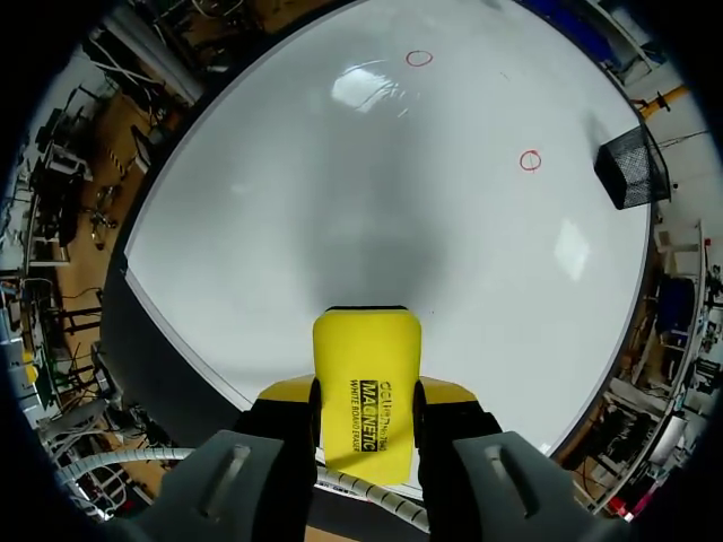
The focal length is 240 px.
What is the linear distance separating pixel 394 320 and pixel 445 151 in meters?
0.15

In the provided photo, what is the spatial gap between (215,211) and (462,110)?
24.0cm

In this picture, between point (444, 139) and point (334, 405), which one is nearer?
point (334, 405)

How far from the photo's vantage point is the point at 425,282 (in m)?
0.17

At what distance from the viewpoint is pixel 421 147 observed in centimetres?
16.9

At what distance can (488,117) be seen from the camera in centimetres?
16.8

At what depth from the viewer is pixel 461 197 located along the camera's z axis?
0.17 meters

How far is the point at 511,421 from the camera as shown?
17.4 cm

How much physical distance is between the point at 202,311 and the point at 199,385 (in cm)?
8.1

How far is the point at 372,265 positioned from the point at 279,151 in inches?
4.84

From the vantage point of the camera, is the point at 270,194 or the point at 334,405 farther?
the point at 270,194

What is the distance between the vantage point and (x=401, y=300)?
17.1 cm

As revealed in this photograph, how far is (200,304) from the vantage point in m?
0.17

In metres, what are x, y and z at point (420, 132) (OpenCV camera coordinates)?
(0.044, -0.119, 0.169)

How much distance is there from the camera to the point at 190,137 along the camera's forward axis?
16.9 centimetres

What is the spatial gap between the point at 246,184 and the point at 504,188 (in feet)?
0.71

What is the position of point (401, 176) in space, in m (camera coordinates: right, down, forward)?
(0.026, -0.076, 0.170)

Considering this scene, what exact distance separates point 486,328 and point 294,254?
0.16 metres

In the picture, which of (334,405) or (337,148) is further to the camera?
(337,148)

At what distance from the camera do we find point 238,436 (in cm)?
5.1

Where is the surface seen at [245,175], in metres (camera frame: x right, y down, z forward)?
(-0.103, -0.085, 0.170)
